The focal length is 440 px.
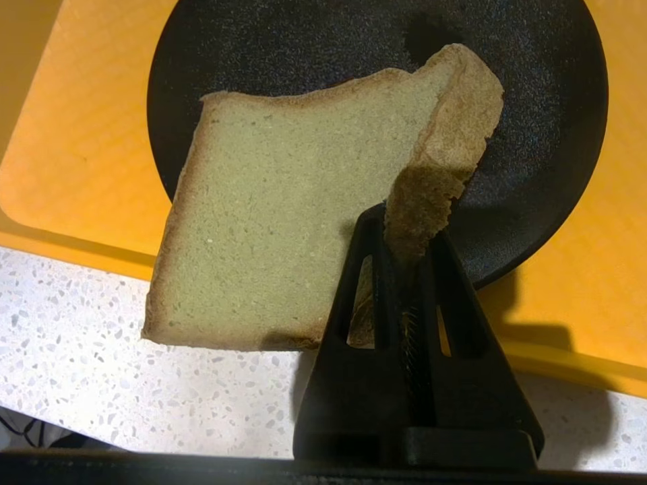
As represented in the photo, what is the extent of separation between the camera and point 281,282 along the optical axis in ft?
0.498

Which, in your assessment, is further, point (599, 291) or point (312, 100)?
point (599, 291)

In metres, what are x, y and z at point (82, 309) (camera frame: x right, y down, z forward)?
(-0.116, 0.032, 0.217)

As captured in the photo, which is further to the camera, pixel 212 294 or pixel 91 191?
pixel 91 191

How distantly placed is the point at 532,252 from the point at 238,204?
12.3cm

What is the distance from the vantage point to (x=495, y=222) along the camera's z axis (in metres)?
0.185

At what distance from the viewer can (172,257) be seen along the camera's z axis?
0.538 ft

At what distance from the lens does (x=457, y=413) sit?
69 millimetres

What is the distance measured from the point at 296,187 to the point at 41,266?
0.149m

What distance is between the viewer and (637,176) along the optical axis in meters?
0.194

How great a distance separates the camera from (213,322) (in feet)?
0.516

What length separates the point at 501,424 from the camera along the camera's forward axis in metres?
0.068

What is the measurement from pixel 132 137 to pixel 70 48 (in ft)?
0.214

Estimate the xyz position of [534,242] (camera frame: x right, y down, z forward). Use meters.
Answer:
(0.090, 0.000, 0.178)

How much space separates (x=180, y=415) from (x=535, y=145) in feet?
0.668

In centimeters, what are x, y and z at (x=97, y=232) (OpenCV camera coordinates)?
(-11.0, -0.5, 22.0)

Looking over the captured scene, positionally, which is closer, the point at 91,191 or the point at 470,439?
the point at 470,439

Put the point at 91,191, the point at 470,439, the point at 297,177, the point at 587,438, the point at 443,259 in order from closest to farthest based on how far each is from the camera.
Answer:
1. the point at 470,439
2. the point at 443,259
3. the point at 297,177
4. the point at 587,438
5. the point at 91,191

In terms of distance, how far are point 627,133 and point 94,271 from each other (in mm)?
268

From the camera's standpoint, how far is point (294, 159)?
159 millimetres

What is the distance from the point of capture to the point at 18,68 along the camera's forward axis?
0.234 m

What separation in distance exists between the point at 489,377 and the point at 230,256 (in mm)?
107

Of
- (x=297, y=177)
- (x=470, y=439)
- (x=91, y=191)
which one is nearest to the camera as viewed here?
(x=470, y=439)
